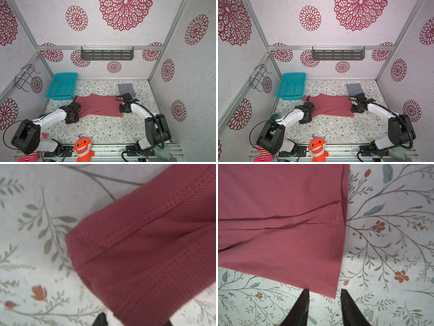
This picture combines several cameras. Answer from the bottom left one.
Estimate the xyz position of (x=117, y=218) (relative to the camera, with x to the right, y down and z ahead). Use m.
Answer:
(0.006, -0.014, 0.100)

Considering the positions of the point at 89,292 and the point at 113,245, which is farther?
the point at 89,292

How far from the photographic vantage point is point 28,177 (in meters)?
0.11

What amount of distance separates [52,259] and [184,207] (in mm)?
88

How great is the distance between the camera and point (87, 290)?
127 millimetres

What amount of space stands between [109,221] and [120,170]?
0.091ft

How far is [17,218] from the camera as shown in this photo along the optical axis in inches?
4.73

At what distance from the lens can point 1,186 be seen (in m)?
0.12

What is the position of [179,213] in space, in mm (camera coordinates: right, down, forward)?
(40, -16, 93)

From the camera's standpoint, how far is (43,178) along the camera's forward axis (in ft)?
0.35

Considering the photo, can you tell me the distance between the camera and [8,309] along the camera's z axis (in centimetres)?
14.7

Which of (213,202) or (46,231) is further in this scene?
(46,231)

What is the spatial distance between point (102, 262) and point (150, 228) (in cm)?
3.3

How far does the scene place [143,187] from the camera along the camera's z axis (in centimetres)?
9.4

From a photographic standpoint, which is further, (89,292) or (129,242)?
(89,292)

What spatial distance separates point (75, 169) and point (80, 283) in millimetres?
68

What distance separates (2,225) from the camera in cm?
12.4

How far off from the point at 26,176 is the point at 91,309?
0.09 meters

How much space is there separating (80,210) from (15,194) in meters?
0.04

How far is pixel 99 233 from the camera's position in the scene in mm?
103

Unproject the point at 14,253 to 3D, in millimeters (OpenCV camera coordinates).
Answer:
(-59, 4, 129)
